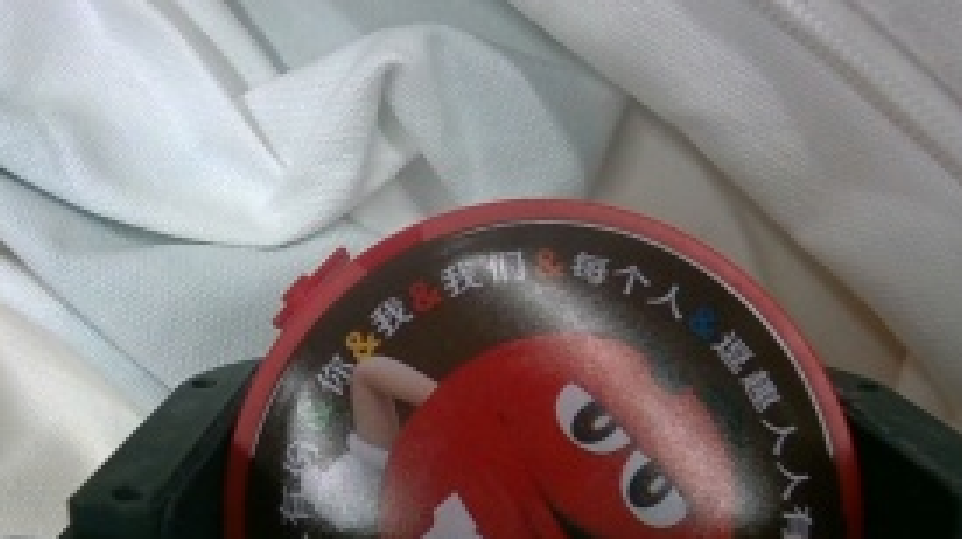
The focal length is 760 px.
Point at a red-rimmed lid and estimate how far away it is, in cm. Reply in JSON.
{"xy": [543, 519], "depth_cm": 6.5}
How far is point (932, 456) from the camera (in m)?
0.069
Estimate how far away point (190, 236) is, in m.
0.138
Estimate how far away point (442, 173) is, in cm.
14.2
